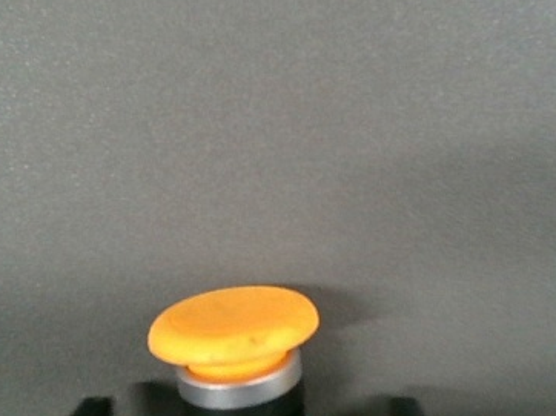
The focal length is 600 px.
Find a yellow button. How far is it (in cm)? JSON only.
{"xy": [231, 335], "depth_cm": 13.3}
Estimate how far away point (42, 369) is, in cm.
16.6
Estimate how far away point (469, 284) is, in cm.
15.5
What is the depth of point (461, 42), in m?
0.147
